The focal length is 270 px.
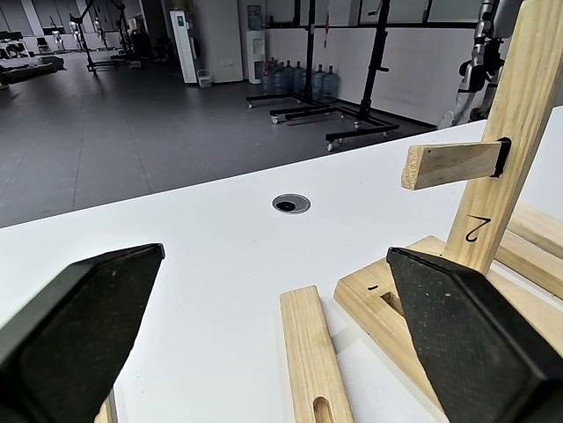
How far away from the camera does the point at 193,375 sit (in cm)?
20.7

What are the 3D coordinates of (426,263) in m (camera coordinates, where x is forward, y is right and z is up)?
(0.074, 0.040, -0.009)

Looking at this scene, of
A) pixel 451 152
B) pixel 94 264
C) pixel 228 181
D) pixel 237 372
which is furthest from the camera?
pixel 228 181

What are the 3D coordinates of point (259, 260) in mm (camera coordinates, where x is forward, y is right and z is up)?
(307, -26, -34)

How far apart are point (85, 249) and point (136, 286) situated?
0.311 m

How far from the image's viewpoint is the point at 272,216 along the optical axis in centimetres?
37.6

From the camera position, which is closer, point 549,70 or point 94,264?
point 94,264

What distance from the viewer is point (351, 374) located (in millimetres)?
207

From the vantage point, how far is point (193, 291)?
27.1cm

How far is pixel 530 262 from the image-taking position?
270 millimetres

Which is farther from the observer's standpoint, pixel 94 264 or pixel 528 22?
pixel 528 22

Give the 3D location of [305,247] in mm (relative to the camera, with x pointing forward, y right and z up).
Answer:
(326, 30, -20)

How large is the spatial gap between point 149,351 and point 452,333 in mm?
232

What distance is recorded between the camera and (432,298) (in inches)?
2.73

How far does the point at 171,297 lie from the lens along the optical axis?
0.871 feet

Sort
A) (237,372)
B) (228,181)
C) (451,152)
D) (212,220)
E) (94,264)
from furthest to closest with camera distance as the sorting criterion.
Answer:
1. (228,181)
2. (212,220)
3. (237,372)
4. (451,152)
5. (94,264)

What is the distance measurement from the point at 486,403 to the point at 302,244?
10.95 inches

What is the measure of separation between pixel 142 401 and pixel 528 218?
449 mm

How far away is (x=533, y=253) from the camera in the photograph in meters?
0.279

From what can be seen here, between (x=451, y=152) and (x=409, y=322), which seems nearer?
(x=409, y=322)

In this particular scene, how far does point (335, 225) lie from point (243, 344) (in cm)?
20.0

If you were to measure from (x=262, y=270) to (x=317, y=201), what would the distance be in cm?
16.4

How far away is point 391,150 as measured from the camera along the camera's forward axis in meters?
0.568
